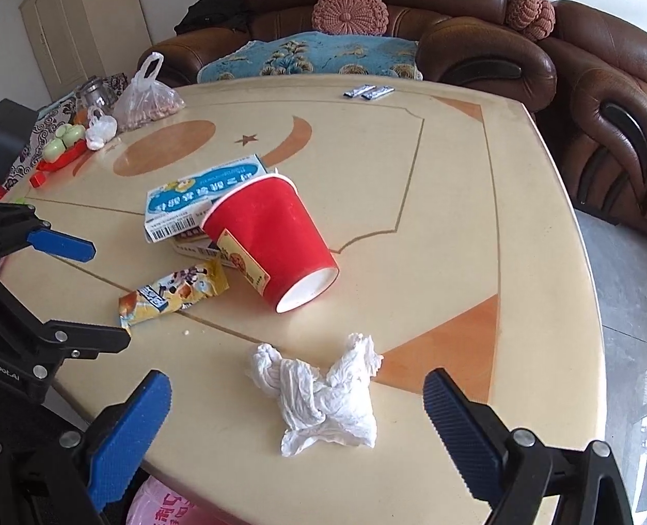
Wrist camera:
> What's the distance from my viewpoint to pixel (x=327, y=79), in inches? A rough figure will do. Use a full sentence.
The range from the camera to pixel (x=327, y=79) is 25 in.
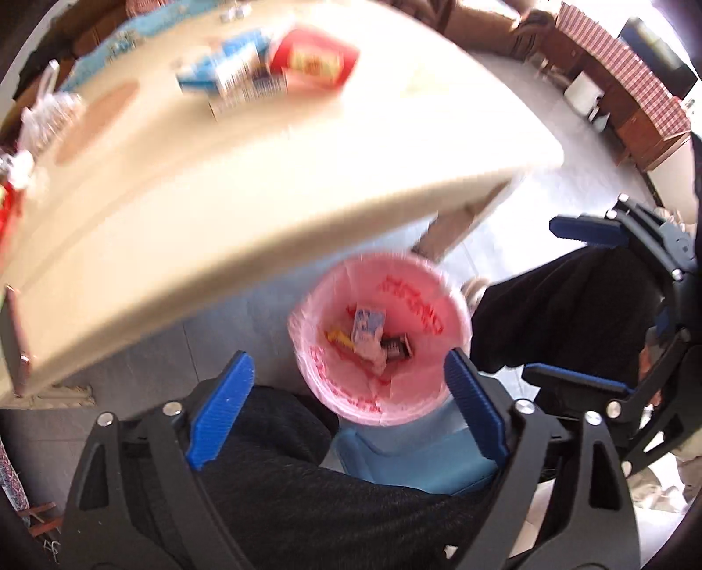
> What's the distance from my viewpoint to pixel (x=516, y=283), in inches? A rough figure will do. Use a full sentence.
The range from the camera to pixel (x=516, y=283) is 17 in.
